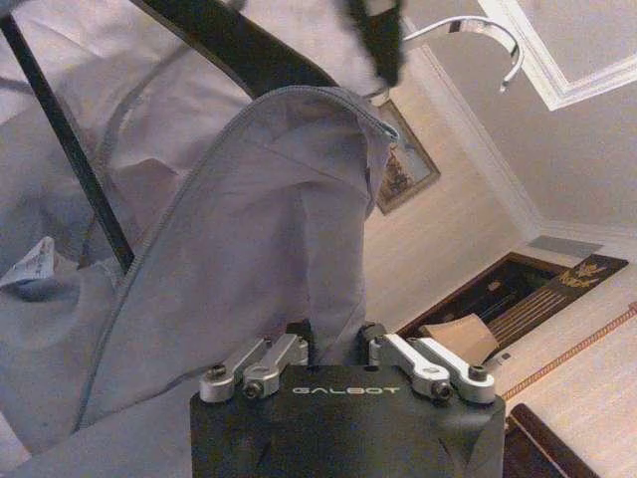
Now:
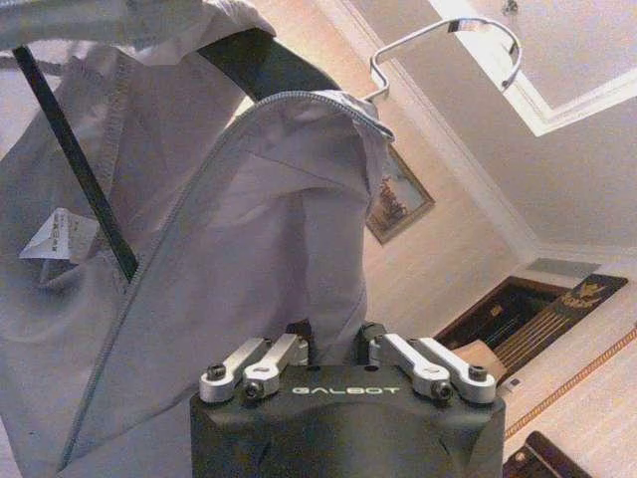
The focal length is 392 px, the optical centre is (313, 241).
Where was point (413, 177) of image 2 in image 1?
[420, 148]
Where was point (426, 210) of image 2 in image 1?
[431, 182]
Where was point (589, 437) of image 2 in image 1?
[572, 411]
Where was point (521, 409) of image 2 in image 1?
[508, 382]
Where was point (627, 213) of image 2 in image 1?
[635, 195]
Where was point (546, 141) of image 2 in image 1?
[560, 117]
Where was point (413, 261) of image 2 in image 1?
[415, 233]
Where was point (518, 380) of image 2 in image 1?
[508, 355]
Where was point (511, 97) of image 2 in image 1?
[527, 68]
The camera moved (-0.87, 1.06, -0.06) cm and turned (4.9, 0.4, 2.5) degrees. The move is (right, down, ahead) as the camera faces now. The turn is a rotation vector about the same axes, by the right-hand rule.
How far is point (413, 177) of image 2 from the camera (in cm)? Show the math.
Match in image 1: (420, 148)
Lens distortion: small
With the camera's turn undone = (420, 148) rotated by (-4.9, -0.4, -2.5) degrees = (412, 179)
Disparity in y = 179 - 177 = 2 px, too small to triangulate
Estimated depth ≈ 355.8 cm
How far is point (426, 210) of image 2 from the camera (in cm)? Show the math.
Match in image 1: (431, 182)
Lens distortion: small
With the camera's turn undone = (431, 182) rotated by (-4.9, -0.4, -2.5) degrees = (425, 211)
Disparity in x = 425 - 426 = -1 px, too small to triangulate
Estimated depth ≈ 357.4 cm
